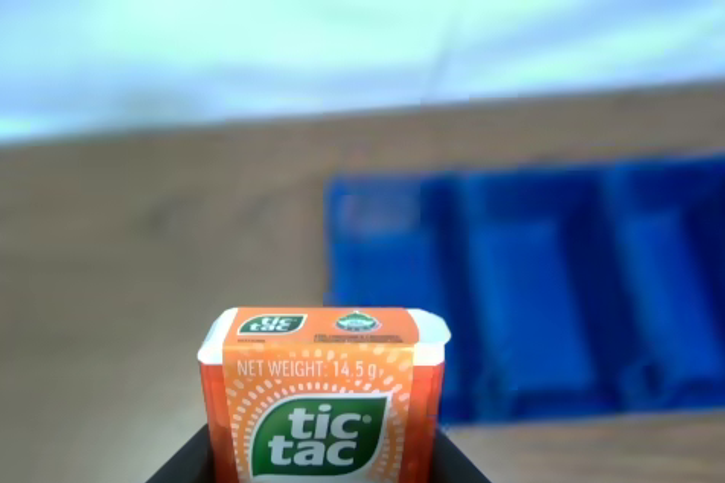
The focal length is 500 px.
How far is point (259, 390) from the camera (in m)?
0.077
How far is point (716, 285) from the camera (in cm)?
35.5
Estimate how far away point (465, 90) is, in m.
0.431
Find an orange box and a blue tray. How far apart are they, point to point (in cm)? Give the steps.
Orange box: at (320, 375), depth ≈ 7.6 cm
Blue tray: at (605, 276), depth ≈ 34.5 cm
Offset across the image ≈ 20.6 cm
Depth offset = 34.5 − 7.6 = 26.9 cm
Straight-line distance = √(offset across the image² + depth offset²) = √(20.6² + 26.9²) = 33.9 cm
